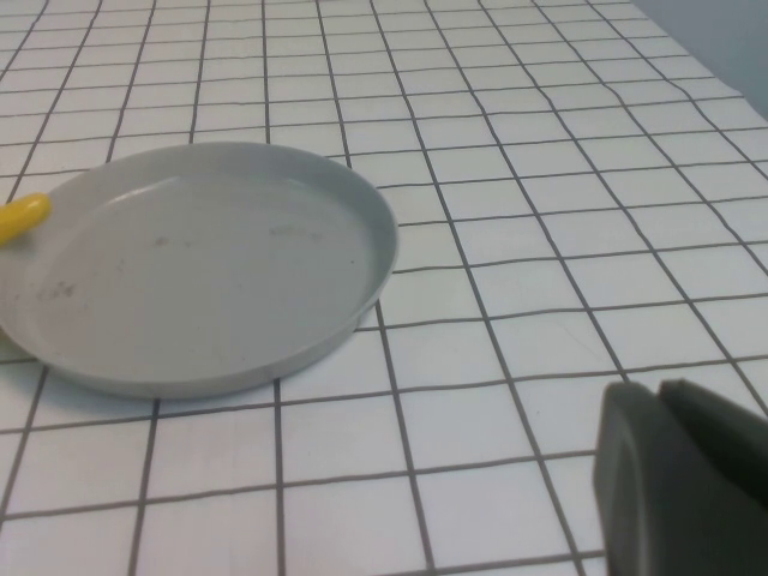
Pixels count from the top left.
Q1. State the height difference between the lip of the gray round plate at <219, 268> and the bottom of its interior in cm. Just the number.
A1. 1.5

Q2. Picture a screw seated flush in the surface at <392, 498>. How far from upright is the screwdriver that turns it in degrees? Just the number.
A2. 0

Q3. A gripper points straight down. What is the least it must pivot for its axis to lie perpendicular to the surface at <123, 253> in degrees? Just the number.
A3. 1

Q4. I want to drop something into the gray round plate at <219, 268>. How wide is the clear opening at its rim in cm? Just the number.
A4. 18.6

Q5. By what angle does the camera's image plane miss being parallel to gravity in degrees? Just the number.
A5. 39

